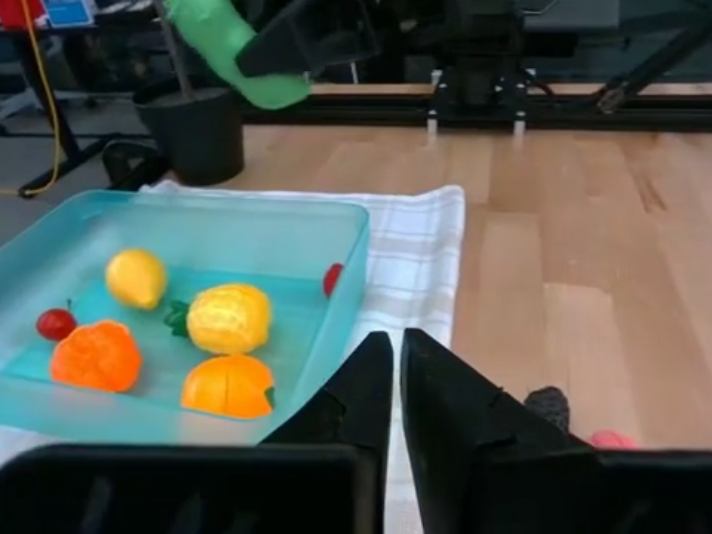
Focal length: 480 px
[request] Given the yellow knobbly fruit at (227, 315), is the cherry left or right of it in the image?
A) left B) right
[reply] A
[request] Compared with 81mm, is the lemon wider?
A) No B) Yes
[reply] A
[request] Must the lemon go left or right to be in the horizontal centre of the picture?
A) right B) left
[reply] A
